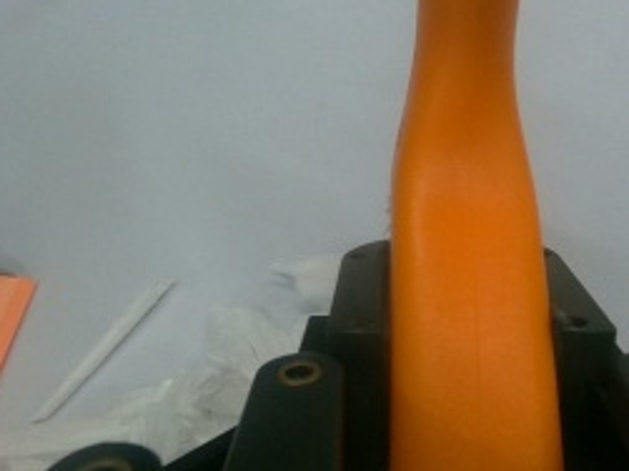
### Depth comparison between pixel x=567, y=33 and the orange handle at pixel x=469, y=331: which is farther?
Pixel x=567, y=33, by depth.

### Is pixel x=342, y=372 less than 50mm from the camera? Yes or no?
No.

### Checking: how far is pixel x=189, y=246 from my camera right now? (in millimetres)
207mm from the camera.

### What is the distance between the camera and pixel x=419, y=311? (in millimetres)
About 77mm from the camera.

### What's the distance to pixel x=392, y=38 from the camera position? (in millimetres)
About 240mm from the camera.

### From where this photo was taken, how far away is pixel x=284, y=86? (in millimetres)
241mm from the camera.

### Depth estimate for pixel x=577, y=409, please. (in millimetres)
I'd say 72mm.

